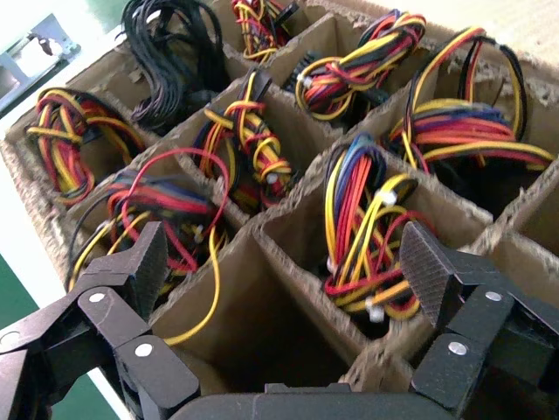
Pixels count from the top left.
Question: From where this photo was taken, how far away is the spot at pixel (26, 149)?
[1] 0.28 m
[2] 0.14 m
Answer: 1

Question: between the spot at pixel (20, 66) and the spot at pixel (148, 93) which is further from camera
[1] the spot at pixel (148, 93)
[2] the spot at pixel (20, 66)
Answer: 2

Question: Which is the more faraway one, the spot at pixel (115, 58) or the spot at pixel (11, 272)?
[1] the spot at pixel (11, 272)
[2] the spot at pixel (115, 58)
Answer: 1

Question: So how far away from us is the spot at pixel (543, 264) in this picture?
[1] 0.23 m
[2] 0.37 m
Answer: 1

